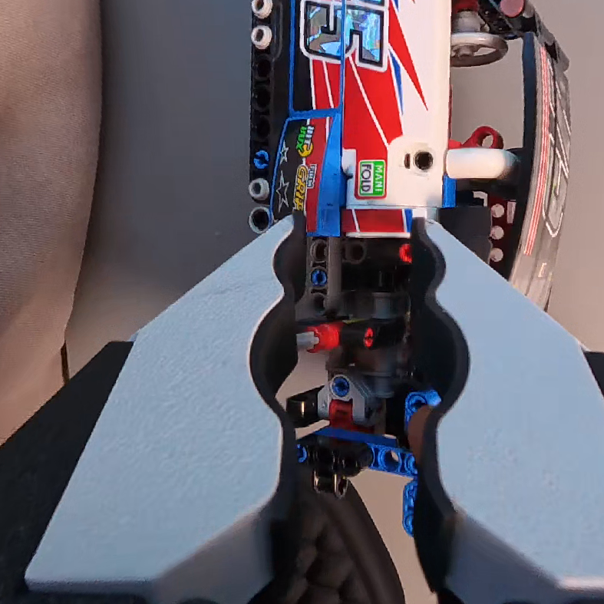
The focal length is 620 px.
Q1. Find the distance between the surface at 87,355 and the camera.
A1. 321 mm.

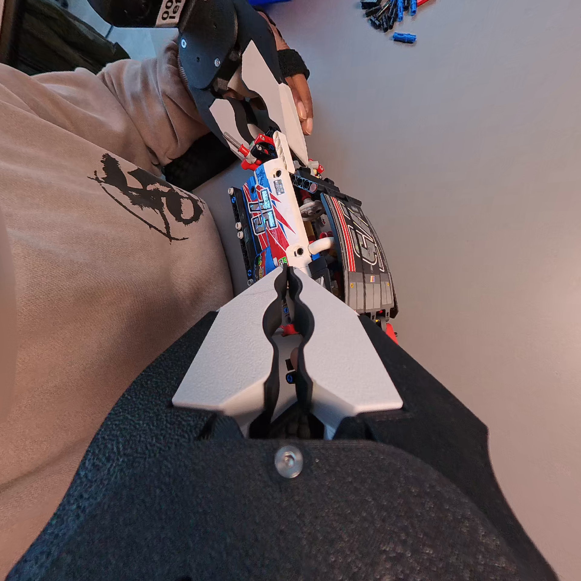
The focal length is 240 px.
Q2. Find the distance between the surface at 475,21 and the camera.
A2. 216 mm.

